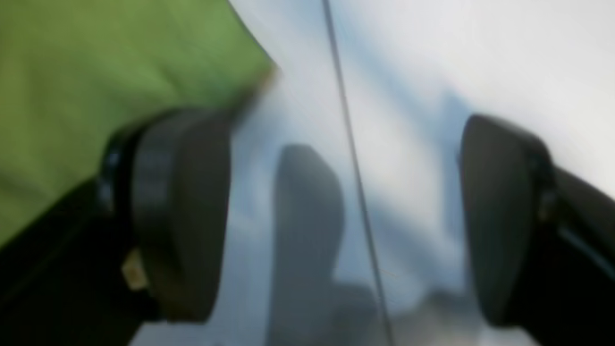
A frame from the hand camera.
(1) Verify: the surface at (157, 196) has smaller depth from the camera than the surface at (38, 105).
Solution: yep
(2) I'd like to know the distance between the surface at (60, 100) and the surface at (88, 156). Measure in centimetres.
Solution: approx. 2.6 centimetres
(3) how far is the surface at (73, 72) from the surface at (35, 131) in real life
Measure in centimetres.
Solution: approx. 3.4 centimetres
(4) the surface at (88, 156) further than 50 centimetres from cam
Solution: nope
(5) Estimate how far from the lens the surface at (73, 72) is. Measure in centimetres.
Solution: approx. 21.6 centimetres
